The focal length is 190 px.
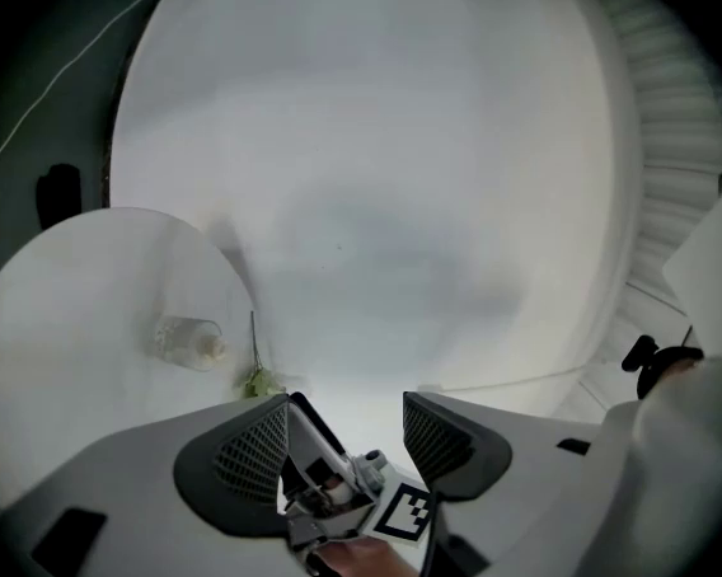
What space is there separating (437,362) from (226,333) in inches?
24.95

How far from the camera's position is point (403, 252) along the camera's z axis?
48.2 cm

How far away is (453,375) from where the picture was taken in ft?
2.111

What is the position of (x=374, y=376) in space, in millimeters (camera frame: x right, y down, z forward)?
(47, 305, 619)

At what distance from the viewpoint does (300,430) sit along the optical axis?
136 mm

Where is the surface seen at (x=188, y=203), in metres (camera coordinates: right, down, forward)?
(-0.489, -0.251, 0.415)

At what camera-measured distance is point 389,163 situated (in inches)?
16.20

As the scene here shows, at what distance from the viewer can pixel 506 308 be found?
0.554 m

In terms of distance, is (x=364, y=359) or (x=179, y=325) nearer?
(x=179, y=325)

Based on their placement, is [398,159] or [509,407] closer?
[398,159]

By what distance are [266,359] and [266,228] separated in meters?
0.400

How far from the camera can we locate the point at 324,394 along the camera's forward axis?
639mm

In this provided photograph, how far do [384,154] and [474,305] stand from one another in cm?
49.2

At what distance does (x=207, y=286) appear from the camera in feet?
0.931

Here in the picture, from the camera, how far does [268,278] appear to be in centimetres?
49.4

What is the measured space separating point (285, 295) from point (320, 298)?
0.101 metres

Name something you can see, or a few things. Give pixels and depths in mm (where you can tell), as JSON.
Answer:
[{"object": "bottle", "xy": [190, 341], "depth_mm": 238}, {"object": "table", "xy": [52, 357]}]

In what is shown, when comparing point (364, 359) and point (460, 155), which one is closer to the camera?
point (460, 155)
